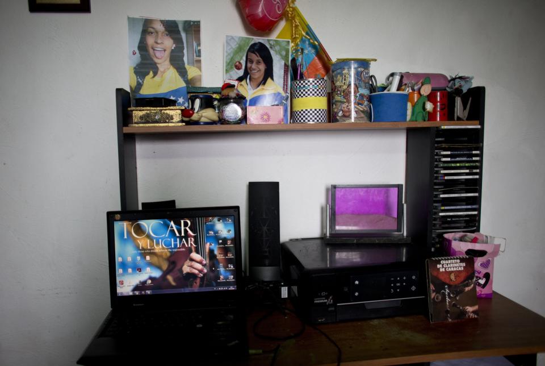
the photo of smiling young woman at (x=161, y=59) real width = 7.6 inches
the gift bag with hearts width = 6.2 inches
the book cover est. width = 4.7 inches
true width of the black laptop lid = 13.3 inches
